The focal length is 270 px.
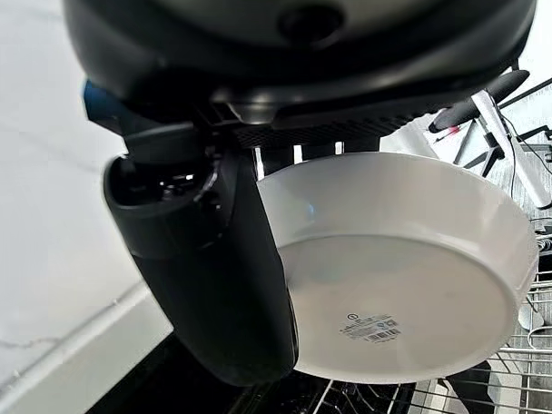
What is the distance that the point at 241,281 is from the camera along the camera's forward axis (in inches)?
2.46

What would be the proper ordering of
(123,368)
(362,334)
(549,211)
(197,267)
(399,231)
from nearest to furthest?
(197,267), (399,231), (362,334), (123,368), (549,211)

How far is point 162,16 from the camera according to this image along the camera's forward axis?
0.044 m

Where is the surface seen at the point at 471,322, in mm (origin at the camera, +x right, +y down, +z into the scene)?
(86, 51, 117)

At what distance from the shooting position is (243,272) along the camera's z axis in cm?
6.2

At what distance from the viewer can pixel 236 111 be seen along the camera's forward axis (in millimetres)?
53

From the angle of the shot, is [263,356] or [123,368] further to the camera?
[123,368]

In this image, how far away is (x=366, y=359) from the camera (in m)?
0.161

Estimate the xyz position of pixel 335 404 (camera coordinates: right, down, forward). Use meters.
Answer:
(0.076, 0.255, 0.344)

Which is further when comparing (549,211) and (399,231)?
(549,211)

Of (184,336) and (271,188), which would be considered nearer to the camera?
(184,336)

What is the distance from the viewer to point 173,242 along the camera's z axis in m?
0.053

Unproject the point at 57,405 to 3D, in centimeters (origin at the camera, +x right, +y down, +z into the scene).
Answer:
(-14.1, 12.9, 17.2)

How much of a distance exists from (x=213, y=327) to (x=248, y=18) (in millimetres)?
63

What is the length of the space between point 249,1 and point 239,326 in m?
0.065

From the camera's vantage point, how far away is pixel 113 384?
7.54 inches

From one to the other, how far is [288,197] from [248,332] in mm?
46

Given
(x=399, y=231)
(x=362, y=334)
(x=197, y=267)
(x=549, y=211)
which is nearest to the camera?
(x=197, y=267)

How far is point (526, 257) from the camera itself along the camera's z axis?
0.329 ft

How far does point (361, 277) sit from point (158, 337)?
7.41 inches

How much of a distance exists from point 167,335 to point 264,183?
188 mm

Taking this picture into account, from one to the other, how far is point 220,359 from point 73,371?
183 millimetres

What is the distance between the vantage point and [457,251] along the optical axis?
0.283ft
